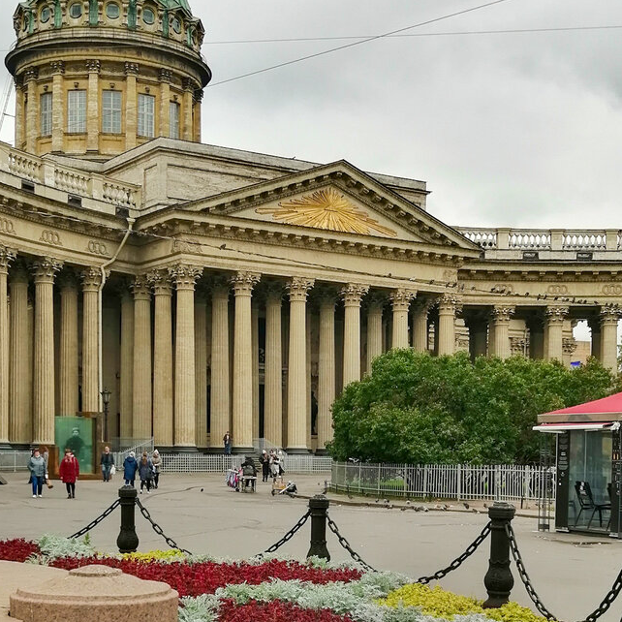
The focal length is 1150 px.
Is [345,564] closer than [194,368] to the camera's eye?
Yes

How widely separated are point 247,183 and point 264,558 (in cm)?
4287

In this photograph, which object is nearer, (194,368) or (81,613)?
(81,613)

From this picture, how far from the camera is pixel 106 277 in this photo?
53162 mm

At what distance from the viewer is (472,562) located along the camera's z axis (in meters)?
18.1

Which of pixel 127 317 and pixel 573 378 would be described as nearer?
pixel 573 378

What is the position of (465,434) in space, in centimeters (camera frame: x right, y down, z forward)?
(526, 420, 3922)

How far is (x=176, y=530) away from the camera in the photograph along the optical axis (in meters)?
23.0

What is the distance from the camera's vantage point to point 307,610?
1012 cm

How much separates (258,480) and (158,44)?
30.6 m

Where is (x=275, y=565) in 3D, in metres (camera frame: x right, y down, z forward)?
(-0.41, 2.98, 13.58)

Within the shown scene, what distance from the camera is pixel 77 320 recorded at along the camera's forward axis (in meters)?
54.2

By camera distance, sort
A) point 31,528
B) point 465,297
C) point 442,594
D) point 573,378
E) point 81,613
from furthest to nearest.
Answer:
point 465,297 → point 573,378 → point 31,528 → point 442,594 → point 81,613

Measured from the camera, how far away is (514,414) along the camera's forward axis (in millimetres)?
41649

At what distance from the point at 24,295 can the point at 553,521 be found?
2998cm

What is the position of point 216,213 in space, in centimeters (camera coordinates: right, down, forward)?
(-438, -453, 5353)

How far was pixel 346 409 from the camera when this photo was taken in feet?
139

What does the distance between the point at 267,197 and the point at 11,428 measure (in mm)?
16422

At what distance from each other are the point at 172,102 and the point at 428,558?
54.6m

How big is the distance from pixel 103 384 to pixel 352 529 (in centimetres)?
3490

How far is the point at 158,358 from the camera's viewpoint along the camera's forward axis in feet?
179

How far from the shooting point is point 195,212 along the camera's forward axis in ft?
174

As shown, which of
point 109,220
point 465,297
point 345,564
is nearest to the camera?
point 345,564
